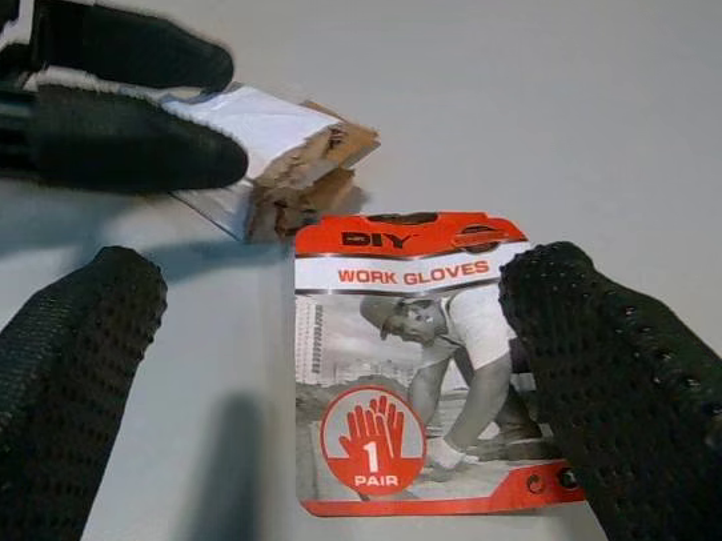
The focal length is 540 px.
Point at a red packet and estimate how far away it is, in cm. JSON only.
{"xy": [418, 420], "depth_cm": 12.1}
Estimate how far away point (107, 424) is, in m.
0.079
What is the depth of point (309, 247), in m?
0.152
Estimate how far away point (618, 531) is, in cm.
6.9
